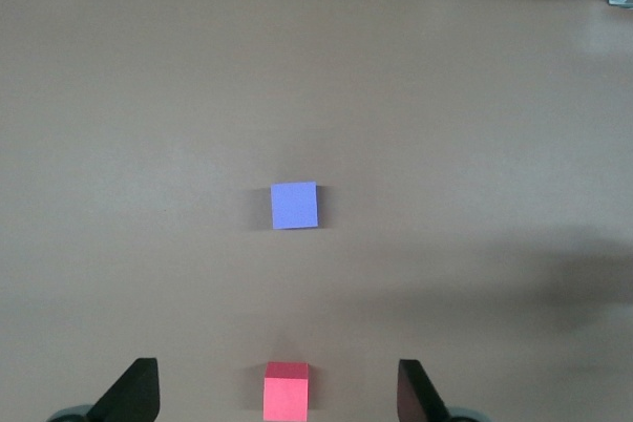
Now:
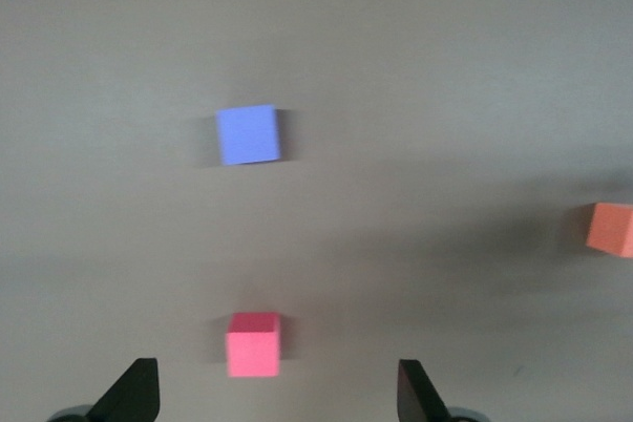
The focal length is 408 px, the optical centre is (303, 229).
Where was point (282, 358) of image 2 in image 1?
[310, 407]
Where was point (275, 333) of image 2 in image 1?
[306, 381]
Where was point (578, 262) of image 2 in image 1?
[580, 328]
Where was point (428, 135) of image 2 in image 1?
[444, 211]
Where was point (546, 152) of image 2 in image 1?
[544, 229]
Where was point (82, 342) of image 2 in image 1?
hidden
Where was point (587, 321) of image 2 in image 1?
[592, 385]
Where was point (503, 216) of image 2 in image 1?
[510, 283]
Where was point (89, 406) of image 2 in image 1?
on the gripper
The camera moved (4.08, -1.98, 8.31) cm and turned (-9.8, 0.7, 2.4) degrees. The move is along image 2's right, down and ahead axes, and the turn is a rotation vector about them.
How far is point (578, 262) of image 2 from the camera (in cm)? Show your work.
In image 1: (580, 328)
Lens distortion: small
With the camera's turn undone = (580, 328) rotated by (9.8, -0.7, -2.4) degrees = (569, 245)
Disparity in y = 245 − 262 = -17 px
Pixels from centre = 245 − 229 = 16 px
Depth = (focal length × move down − pixels from centre × move ahead) ÷ disparity = (408 × (-1.98) − 16 × 8.31) ÷ (-17) = (-807.84 − 132.96) ÷ (-17) = -940.8 ÷ (-17) = 55.3 cm
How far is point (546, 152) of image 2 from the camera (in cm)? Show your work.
In image 1: (544, 229)
Lens distortion: small
With the camera's turn undone = (544, 229) rotated by (9.8, -0.7, -2.4) degrees = (540, 149)
Disparity in x = 540 − 546 = -6 px, too small to triangulate
Depth by eye ≈ 52.3 cm
